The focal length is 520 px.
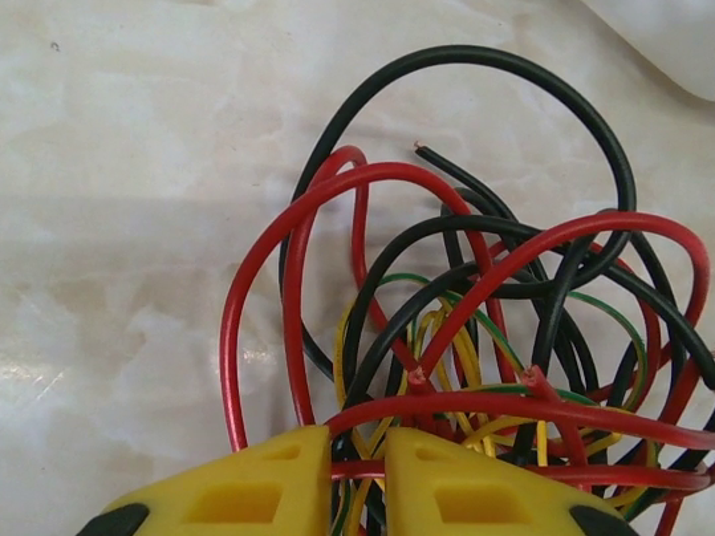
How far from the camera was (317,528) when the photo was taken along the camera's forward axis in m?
0.073

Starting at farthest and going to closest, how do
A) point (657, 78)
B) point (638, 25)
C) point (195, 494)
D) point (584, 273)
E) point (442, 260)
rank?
1. point (657, 78)
2. point (638, 25)
3. point (442, 260)
4. point (584, 273)
5. point (195, 494)

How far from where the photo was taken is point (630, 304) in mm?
170

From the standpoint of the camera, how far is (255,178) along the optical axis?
0.412ft

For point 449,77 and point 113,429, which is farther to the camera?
point 449,77

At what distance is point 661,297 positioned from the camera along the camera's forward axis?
0.347 ft

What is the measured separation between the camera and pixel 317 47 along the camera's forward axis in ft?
0.448

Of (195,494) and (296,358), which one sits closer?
(195,494)

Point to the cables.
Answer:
(496, 338)

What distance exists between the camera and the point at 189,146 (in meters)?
0.120

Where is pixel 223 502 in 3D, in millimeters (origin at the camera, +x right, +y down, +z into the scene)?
(-19, 33, 73)

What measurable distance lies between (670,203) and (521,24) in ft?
0.271

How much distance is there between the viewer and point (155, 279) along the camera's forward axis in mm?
114

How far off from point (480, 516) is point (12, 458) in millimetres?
88

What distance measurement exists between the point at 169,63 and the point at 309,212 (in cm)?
5.8

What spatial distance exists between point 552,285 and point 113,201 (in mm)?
93

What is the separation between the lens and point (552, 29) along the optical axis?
0.563 feet

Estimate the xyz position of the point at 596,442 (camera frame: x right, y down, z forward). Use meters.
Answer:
(0.050, 0.037, 0.110)
